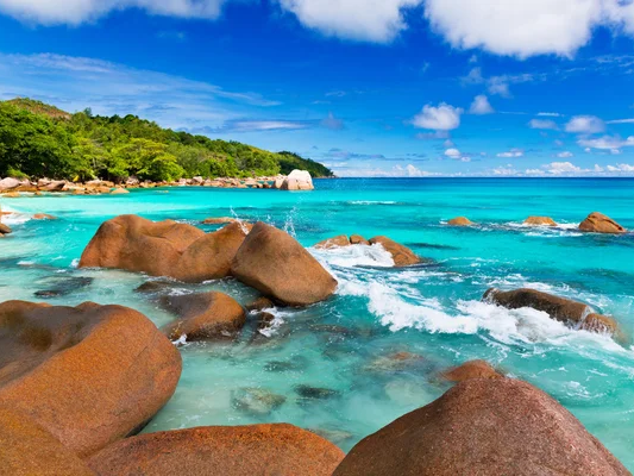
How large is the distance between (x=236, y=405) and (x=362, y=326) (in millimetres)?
3741

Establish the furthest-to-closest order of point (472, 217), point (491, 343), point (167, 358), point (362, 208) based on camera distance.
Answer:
point (362, 208) > point (472, 217) > point (491, 343) > point (167, 358)

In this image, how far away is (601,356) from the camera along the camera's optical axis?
771cm

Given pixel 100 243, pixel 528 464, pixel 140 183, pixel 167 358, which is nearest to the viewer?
pixel 528 464

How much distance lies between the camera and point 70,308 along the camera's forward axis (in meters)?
6.32

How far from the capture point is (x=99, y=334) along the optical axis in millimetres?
5087

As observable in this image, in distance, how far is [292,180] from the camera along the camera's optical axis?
259 feet

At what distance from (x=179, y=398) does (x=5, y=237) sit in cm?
1822

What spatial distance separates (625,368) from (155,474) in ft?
24.9

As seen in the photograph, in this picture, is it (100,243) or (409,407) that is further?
(100,243)

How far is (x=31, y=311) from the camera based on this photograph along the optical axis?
6571mm

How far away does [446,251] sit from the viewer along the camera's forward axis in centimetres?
1906

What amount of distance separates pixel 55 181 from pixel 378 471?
59.5 m

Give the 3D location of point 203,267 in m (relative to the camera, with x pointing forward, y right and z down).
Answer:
(11.56, -3.03, 0.78)

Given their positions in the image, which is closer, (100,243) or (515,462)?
(515,462)

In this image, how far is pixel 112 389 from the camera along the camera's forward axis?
15.4 feet

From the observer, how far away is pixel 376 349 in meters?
7.73

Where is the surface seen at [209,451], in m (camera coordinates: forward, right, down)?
(3.65, -0.91, 1.81)

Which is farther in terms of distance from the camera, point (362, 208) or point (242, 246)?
point (362, 208)

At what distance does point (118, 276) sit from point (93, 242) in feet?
6.71

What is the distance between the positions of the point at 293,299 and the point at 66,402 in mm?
5729

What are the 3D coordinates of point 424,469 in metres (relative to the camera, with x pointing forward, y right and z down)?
(2.30, 0.57, 1.23)

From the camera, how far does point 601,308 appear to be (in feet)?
35.1
